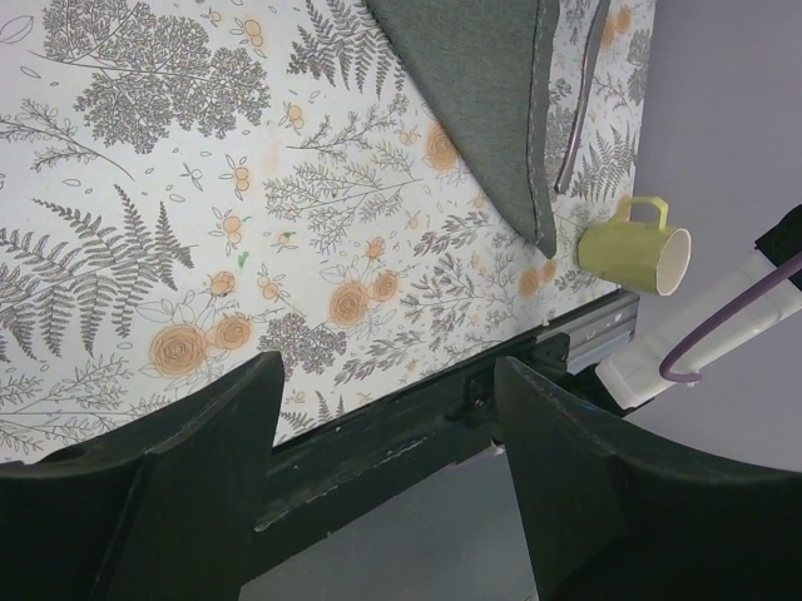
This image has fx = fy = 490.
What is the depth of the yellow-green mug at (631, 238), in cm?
57.0
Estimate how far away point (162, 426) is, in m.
0.09
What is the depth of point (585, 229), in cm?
64.6
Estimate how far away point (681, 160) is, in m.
0.68
